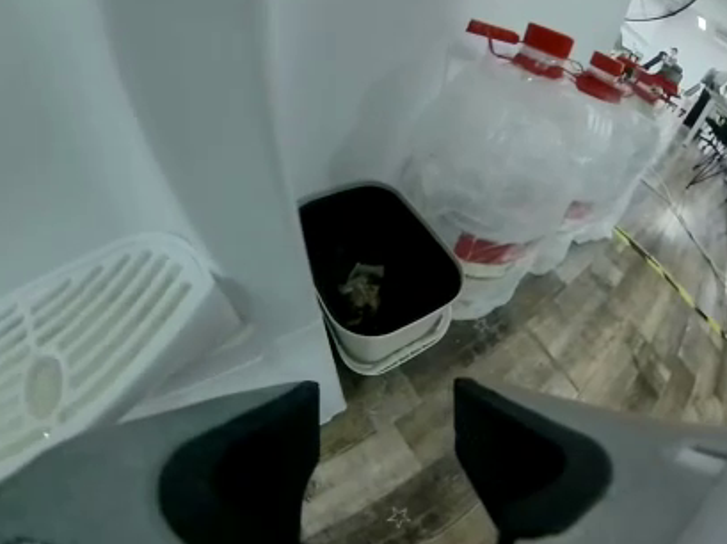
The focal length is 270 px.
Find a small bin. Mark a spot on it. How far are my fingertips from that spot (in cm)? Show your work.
Where the fingertips would meet: pixel (412, 376), depth ≈ 11.0 cm
Small bin: pixel (386, 280), depth ≈ 41.8 cm
Forward = object depth - fingertip depth = 41.8 - 11.0 = 30.8 cm
Right of the fingertips ≈ -1.9 cm
Down from the fingertips ≈ -1.1 cm
Distance = √(forward² + right² + down²) = √(30.8² + (-1.9)² + (-1.1)²) = 30.9 cm
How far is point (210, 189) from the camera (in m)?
0.053
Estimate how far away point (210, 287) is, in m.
0.069
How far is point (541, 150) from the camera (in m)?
0.260
